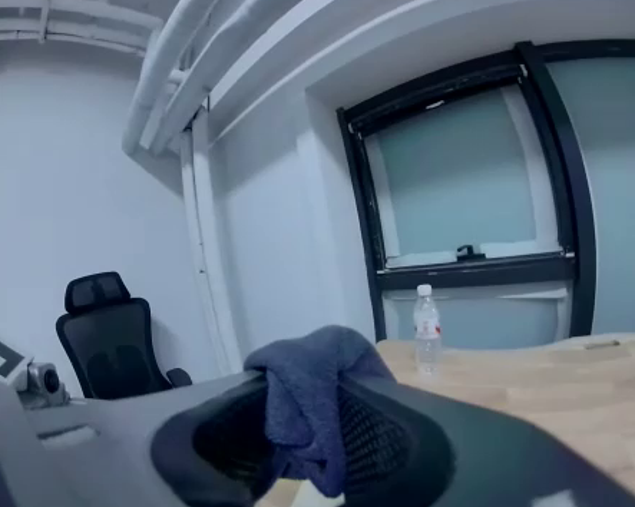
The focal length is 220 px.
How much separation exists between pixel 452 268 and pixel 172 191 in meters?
1.784

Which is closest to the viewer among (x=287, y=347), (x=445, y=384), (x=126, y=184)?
(x=287, y=347)

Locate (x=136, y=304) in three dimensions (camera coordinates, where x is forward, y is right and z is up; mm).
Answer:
(947, -985, -271)

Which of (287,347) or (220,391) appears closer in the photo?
(220,391)

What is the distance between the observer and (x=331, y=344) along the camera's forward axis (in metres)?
0.100

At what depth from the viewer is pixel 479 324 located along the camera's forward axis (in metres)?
0.832

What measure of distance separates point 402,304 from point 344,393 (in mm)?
1076

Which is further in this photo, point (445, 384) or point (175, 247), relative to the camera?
point (175, 247)

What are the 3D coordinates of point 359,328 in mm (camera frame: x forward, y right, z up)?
(930, 188, -336)

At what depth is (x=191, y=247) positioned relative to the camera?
1.164 meters

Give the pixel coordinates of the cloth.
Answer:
(303, 413)

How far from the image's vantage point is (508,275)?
0.717m

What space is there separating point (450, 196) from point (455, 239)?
0.191 metres

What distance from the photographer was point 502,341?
0.770 meters

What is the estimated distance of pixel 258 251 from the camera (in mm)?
1169

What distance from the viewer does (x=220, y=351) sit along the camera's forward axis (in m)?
1.141

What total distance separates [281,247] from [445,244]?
0.769m

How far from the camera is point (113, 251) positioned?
1029 millimetres
